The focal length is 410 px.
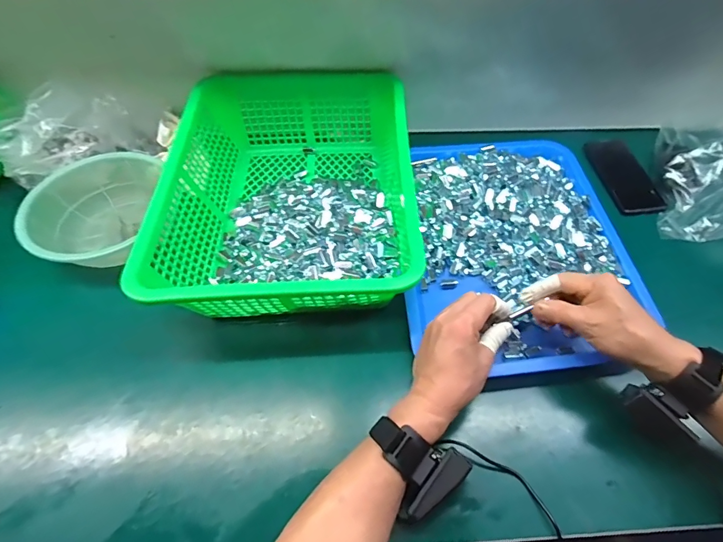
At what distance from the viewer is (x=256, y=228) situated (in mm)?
581

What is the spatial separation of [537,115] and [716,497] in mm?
597

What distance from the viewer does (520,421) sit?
1.434ft

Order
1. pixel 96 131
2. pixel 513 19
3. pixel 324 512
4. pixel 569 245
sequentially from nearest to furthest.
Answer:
1. pixel 324 512
2. pixel 569 245
3. pixel 513 19
4. pixel 96 131

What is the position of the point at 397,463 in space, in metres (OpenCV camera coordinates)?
(0.033, 0.170, 0.363)

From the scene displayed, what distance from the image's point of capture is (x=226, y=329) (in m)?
0.529

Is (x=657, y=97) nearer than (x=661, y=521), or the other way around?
(x=661, y=521)

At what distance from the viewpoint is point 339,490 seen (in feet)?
1.177

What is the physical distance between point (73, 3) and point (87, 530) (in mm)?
666

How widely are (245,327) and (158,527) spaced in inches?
8.39

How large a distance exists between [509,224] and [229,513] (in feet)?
1.587

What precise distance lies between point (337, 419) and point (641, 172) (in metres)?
0.609

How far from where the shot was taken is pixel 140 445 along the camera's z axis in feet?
1.529

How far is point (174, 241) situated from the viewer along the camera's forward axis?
51.3 cm

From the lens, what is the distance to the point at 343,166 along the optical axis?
26.74 inches

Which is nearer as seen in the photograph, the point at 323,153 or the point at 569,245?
the point at 569,245

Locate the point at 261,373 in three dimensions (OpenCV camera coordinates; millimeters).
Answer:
(-114, 120, 497)

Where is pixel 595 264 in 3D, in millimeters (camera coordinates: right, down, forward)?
(307, -9, 505)

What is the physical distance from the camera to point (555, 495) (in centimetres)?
39.1

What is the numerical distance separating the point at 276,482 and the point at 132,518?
0.444 feet

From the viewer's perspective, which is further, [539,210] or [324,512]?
[539,210]

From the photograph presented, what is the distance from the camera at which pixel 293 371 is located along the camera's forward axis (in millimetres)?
497

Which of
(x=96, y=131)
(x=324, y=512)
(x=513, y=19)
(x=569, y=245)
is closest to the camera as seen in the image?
(x=324, y=512)
